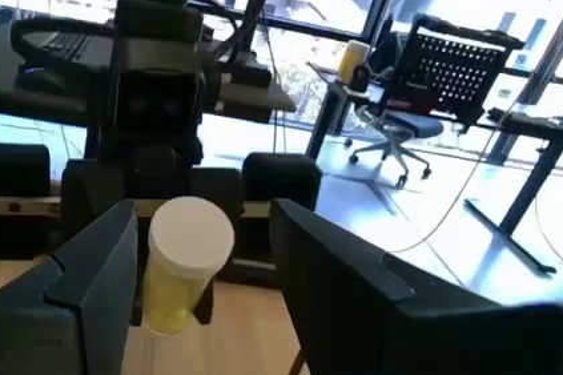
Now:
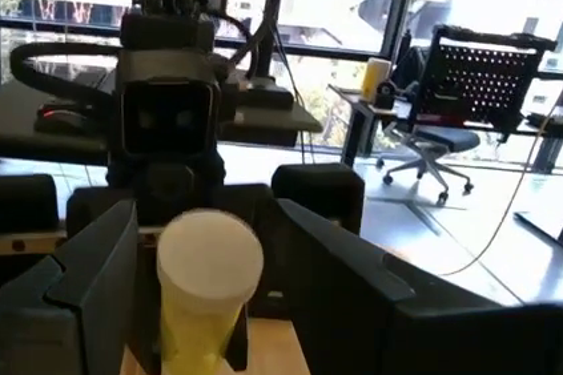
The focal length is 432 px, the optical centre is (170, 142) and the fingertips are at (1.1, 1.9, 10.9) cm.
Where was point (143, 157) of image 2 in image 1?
[131, 137]
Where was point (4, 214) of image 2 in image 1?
[3, 180]
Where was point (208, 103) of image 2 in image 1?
[194, 94]
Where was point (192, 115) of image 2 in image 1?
[179, 103]
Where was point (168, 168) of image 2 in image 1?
[154, 150]
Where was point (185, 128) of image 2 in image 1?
[172, 114]
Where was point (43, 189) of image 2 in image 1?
[39, 159]
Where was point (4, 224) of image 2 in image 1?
[2, 188]
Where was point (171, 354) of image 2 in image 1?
[150, 309]
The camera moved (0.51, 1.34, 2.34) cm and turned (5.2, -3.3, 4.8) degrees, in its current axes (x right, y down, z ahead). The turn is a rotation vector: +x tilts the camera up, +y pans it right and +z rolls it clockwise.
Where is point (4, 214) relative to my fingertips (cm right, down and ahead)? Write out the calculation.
In image 1: (3, 180)
Lens distortion: small
Without the rotation = (3, 180) rotated by (-5.2, 3.3, -4.8) degrees = (34, 232)
Parallax in x = 34 − 4 = 30 px
Pixels from centre = 34 − 170 = -136 px
Depth = (focal length × move right − pixels from centre × move ahead) ÷ parallax = (432 × 0.51 − (-136) × 2.34) ÷ 30 = (220.32 − (-318.24)) ÷ 30 = 538.56 ÷ 30 = 18.0 cm
Right of the camera = (x − centre x) × depth ÷ focal length = (4 − 170) × 18.0 ÷ 432 = -6.9 cm
Down from the camera = (y − centre y) × depth ÷ focal length = (214 − 142) × 18.0 ÷ 432 = 3.0 cm
Offset = (right, down, depth) − fingertips = (-6.9, 3.0, 18.0) − (1.1, 1.9, 10.9) = (-8.0, 1.1, 7.1) cm
Between the fingers? no
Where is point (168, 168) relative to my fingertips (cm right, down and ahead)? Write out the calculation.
In image 1: (154, 150)
Lens distortion: small
Without the rotation = (154, 150) rotated by (-5.2, 3.3, -4.8) degrees = (181, 190)
Parallax in y = 190 − 168 = 22 px
Pixels from centre = 190 − 142 = 48 px
Depth = (focal length × move down − pixels from centre × move ahead) ÷ parallax = (432 × 1.34 − 48 × 2.34) ÷ 22 = (578.88 − 112.32) ÷ 22 = 466.56 ÷ 22 = 21.2 cm
Right of the camera = (x − centre x) × depth ÷ focal length = (168 − 170) × 21.2 ÷ 432 = -0.1 cm
Down from the camera = (y − centre y) × depth ÷ focal length = (168 − 142) × 21.2 ÷ 432 = 1.3 cm
Offset = (right, down, depth) − fingertips = (-0.1, 1.3, 21.2) − (1.1, 1.9, 10.9) = (-1.2, -0.6, 10.3) cm
Between the fingers? no
